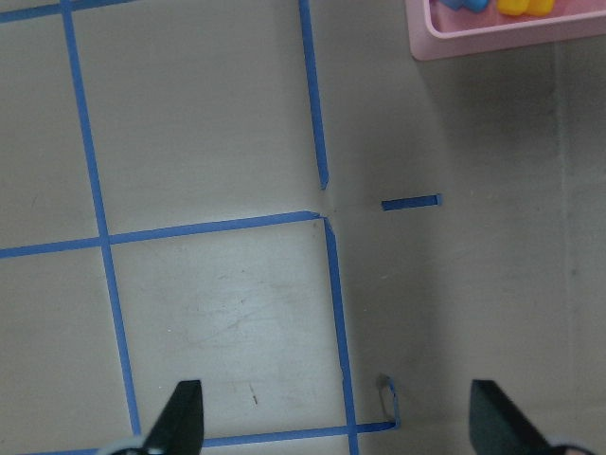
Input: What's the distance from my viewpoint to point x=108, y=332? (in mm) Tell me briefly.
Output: The depth of point x=108, y=332 is 484 millimeters.
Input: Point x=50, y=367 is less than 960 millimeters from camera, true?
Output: yes
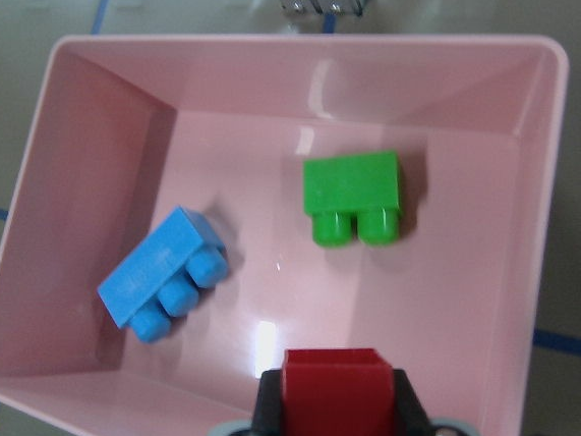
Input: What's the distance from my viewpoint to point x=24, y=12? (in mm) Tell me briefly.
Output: The depth of point x=24, y=12 is 519 millimeters.
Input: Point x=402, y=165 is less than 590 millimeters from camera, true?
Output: yes
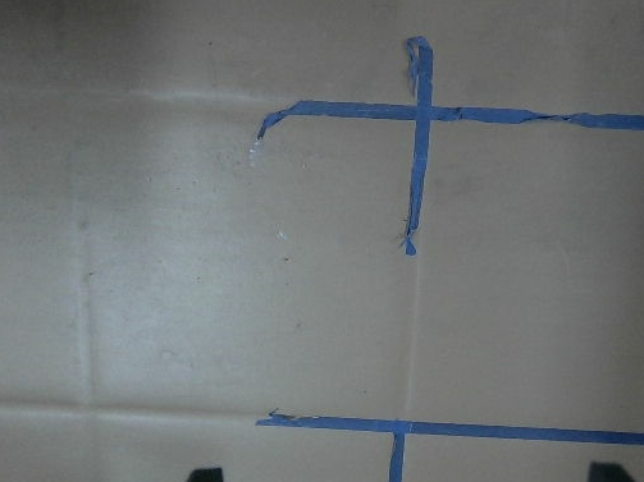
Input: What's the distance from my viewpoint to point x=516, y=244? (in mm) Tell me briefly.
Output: The depth of point x=516, y=244 is 430 millimeters.
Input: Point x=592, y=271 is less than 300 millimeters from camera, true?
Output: no
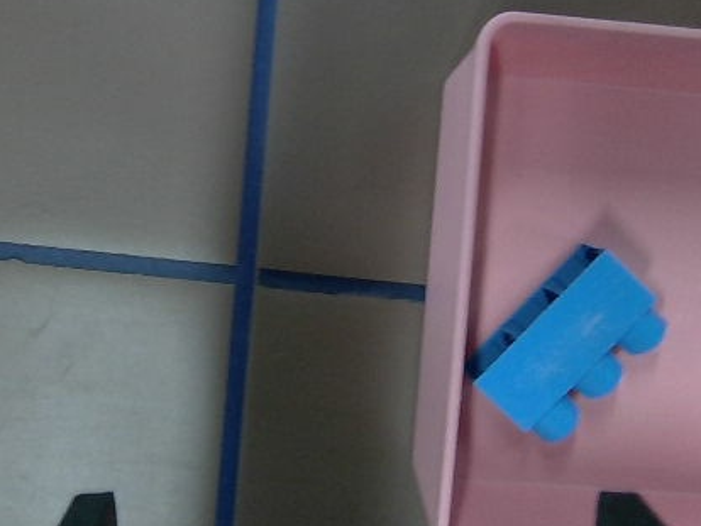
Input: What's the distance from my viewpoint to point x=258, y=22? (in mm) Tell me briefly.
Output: The depth of point x=258, y=22 is 404 millimeters.
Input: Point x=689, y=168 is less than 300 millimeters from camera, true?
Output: no
